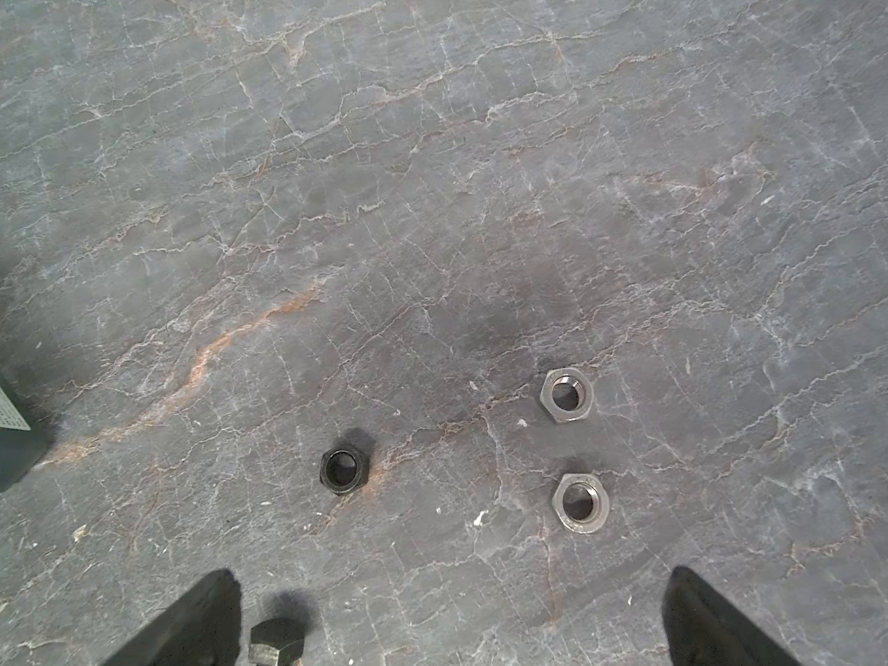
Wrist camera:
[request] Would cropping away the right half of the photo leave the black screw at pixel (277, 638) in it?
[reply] yes
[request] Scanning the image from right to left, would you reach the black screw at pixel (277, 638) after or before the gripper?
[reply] after
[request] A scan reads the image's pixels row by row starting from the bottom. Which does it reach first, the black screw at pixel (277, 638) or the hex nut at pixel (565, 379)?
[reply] the black screw
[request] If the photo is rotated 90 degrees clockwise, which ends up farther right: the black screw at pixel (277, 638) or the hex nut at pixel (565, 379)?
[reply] the hex nut
